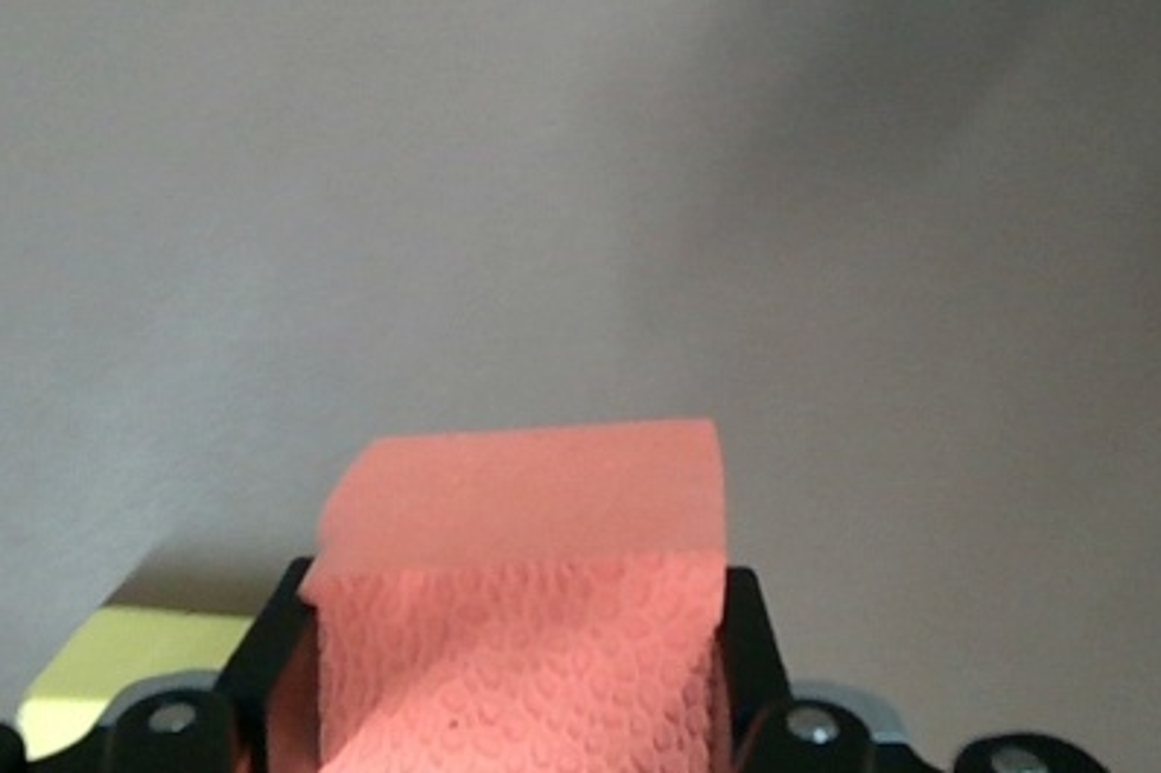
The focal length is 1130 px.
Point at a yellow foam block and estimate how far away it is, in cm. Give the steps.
Pixel: (121, 649)
Edge pixels: (18, 711), (205, 615)
Size in pixels = √((205 - 18)² + (711 - 615)²) = 210 px
Physical size ≈ 6.6 cm
Depth = focal length × physical size / size in pixels = 1130 × 6.6 / 210 = 35.5 cm
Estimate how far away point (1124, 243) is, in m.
0.384
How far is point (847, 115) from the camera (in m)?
0.375
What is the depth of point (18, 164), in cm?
36.4
